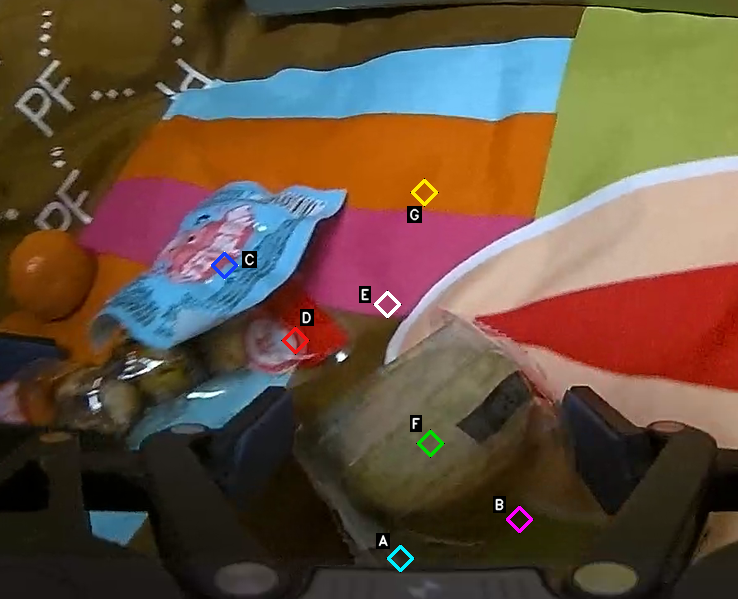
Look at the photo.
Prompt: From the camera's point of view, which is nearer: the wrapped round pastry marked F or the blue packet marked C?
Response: the wrapped round pastry

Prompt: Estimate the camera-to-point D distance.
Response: roughly 20.3 centimetres

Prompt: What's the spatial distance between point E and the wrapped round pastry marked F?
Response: roughly 8.6 centimetres

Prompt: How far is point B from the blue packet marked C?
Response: roughly 12.0 centimetres

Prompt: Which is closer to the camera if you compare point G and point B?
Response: point B

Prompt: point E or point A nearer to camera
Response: point A

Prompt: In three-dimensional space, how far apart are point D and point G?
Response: roughly 6.9 centimetres

